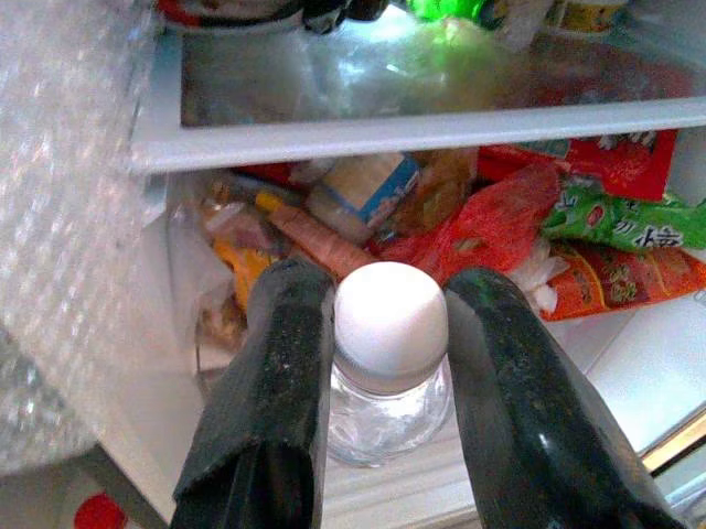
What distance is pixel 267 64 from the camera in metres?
0.456

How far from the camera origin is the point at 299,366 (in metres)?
0.063

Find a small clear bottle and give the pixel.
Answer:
(389, 331)

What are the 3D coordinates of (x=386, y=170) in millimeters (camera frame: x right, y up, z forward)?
(29, 93, 445)

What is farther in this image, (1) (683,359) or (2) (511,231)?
(1) (683,359)

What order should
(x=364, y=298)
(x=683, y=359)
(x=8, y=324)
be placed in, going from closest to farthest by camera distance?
(x=364, y=298) < (x=8, y=324) < (x=683, y=359)

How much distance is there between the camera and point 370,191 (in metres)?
0.450

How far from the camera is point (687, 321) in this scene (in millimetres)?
547

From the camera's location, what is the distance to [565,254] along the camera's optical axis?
1.571ft

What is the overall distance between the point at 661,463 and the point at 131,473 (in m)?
0.669

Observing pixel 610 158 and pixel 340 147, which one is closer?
pixel 340 147

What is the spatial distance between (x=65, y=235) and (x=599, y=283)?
0.492 metres

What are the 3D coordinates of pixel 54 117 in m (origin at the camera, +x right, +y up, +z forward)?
(-0.105, 0.051, 0.155)

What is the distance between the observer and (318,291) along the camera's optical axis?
86mm

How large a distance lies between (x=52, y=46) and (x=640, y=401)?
754mm

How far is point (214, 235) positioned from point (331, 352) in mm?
322

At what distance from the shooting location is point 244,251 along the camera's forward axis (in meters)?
0.390

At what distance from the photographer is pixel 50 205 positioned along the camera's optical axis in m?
0.153
